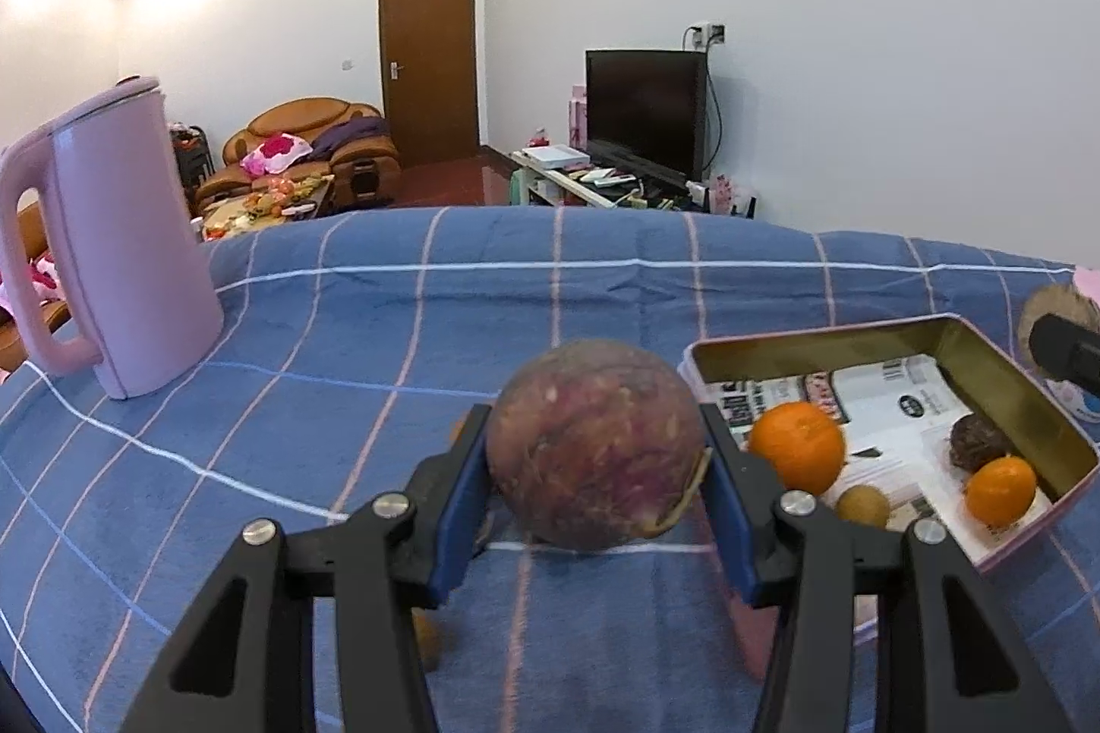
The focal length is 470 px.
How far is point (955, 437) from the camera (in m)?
0.18
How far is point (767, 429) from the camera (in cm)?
18.2
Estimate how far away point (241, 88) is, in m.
2.78
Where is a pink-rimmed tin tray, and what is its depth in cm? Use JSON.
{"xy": [988, 356], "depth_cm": 20.6}
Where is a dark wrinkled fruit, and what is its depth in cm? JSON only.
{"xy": [980, 439], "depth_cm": 16.8}
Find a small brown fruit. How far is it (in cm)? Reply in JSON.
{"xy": [864, 505], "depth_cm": 15.3}
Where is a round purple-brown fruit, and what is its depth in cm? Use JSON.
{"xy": [597, 454], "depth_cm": 8.2}
